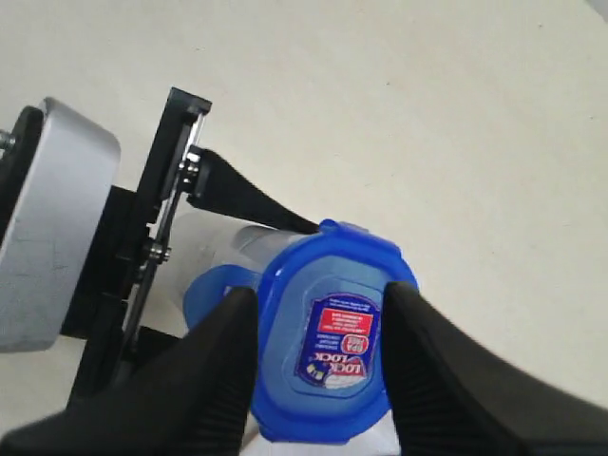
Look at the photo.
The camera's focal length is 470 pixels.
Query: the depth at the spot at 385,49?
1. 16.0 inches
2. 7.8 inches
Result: 1.
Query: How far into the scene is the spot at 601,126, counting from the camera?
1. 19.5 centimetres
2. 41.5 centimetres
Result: 2.
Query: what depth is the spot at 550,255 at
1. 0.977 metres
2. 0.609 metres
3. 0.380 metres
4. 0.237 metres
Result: 3.
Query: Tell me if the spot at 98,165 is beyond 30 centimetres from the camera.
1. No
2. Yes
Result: 1.
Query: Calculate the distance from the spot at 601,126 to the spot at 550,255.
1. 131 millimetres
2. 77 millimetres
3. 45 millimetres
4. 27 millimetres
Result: 1.
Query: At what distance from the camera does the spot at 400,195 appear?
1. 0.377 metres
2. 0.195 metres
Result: 1.
